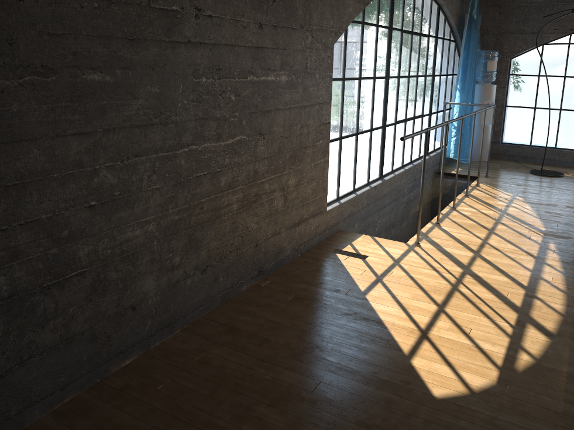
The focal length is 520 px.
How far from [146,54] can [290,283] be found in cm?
158

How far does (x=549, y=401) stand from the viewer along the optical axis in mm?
2072

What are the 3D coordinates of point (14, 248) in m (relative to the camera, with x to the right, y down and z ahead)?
(-0.88, 0.11, 1.69)

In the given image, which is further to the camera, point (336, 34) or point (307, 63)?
point (336, 34)

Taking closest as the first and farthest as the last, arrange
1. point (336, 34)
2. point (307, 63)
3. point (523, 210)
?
point (307, 63) → point (336, 34) → point (523, 210)

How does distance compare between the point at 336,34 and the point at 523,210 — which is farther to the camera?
the point at 523,210

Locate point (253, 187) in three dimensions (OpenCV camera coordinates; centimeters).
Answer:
(-19, -15, 284)

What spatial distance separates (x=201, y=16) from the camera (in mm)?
2231

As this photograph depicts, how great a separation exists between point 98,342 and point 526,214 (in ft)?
12.5

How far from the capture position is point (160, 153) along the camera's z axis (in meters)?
2.17

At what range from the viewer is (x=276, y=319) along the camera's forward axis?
8.64 feet

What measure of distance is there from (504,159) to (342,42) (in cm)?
2435

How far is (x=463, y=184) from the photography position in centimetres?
604

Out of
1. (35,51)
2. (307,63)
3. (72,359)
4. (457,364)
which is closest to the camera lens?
(35,51)

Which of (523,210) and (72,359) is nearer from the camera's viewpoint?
(72,359)

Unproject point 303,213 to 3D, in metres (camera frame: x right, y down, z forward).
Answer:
(0.11, -0.01, 3.42)

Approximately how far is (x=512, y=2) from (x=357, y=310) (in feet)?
18.5

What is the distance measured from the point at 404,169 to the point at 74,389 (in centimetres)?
392

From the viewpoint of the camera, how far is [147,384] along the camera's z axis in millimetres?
2114

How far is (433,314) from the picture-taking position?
8.94 feet

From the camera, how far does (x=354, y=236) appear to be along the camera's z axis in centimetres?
385

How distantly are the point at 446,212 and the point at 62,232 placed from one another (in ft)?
11.3

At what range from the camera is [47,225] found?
70.1 inches
